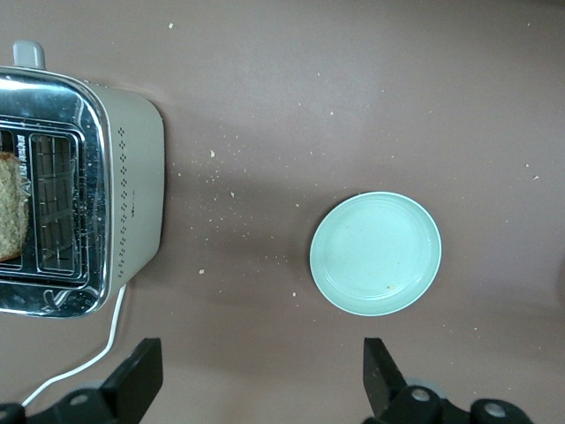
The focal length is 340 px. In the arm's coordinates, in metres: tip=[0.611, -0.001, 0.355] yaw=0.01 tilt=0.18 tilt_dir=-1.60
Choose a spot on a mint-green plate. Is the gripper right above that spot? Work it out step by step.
Mint-green plate: at (375, 251)
Spot straight below the gripper: (279, 194)
Gap right in the image ~ 0.146 m
Gap up in the image ~ -0.091 m
Image right, in the arm's axes = (cos(yaw), sin(yaw)) = (cos(0.01), sin(0.01)) = (1.000, 0.010)
Image up, in the arm's axes = (-sin(yaw), cos(yaw)) = (-0.010, 1.000)
Move = gap right * image right + gap up * image up = 0.146 * (1.000, 0.010) + (-0.091) * (-0.010, 1.000) = (0.147, -0.090) m
New position = tip + move = (0.611, -0.001) + (0.147, -0.090) = (0.758, -0.091) m
Length of the move = sqrt(0.147**2 + (-0.090)**2) = 0.172 m
Lined up (within 0.02 m)? 0.172 >= 0.02, so no
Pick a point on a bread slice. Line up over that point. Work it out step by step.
Bread slice: at (14, 215)
Spot straight below the gripper: (279, 194)
Gap right in the image ~ -0.257 m
Gap up in the image ~ 0.022 m, after correcting for the viewing angle (in raw pixels, the point is below the landing spot)
Image right, in the arm's axes = (cos(yaw), sin(yaw)) = (cos(0.01), sin(0.01)) = (1.000, 0.010)
Image up, in the arm's axes = (-sin(yaw), cos(yaw)) = (-0.010, 1.000)
Move = gap right * image right + gap up * image up = -0.257 * (1.000, 0.010) + 0.022 * (-0.010, 1.000) = (-0.257, 0.019) m
New position = tip + move = (0.611, -0.001) + (-0.257, 0.019) = (0.354, 0.018) m
Length of the move = sqrt((-0.257)**2 + 0.019**2) = 0.258 m
Lined up before the move (within 0.02 m)? 0.258 >= 0.02, so no
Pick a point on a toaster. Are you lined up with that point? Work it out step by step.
Toaster: at (85, 140)
Spot straight below the gripper: (279, 194)
Gap right in the image ~ -0.173 m
Gap up in the image ~ 0.092 m
Image right, in the arm's axes = (cos(yaw), sin(yaw)) = (cos(0.01), sin(0.01)) = (1.000, 0.010)
Image up, in the arm's axes = (-sin(yaw), cos(yaw)) = (-0.010, 1.000)
Move = gap right * image right + gap up * image up = -0.173 * (1.000, 0.010) + 0.092 * (-0.010, 1.000) = (-0.174, 0.090) m
New position = tip + move = (0.611, -0.001) + (-0.174, 0.090) = (0.437, 0.089) m
Length of the move = sqrt((-0.174)**2 + 0.090**2) = 0.196 m
Lined up (within 0.02 m)? 0.196 >= 0.02, so no
